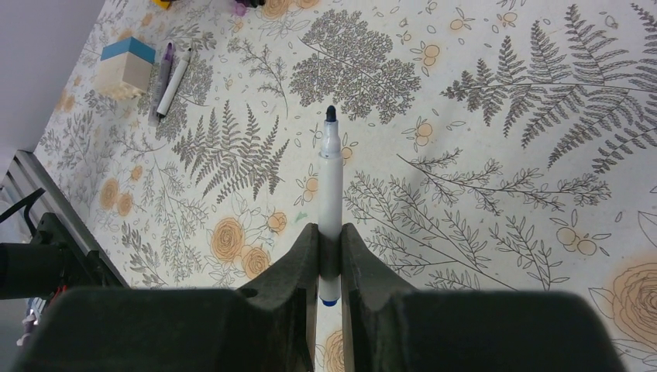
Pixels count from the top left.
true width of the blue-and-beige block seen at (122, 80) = 67 mm.
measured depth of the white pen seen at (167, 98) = 378 mm.
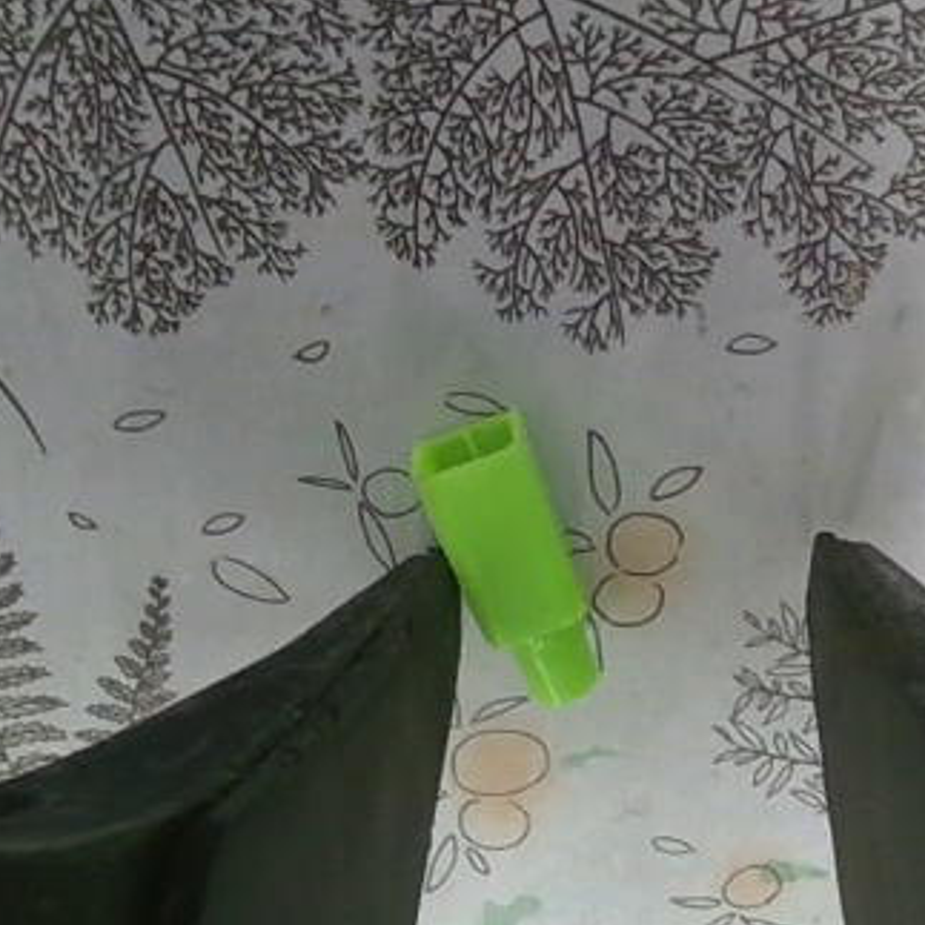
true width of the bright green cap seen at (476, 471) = 13 mm.
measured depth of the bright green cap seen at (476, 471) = 139 mm.
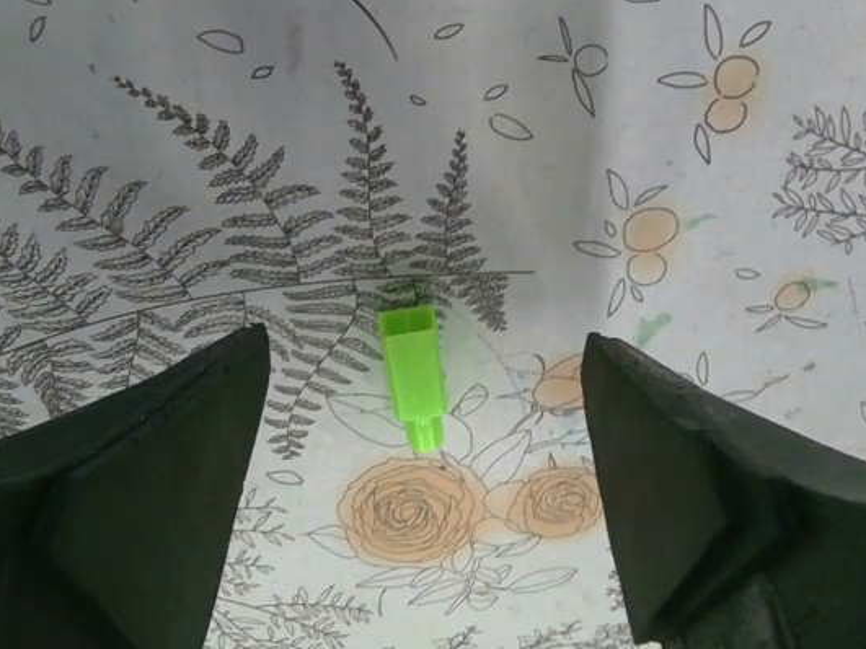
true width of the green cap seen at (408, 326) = 12 mm.
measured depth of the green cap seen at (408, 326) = 156 mm.
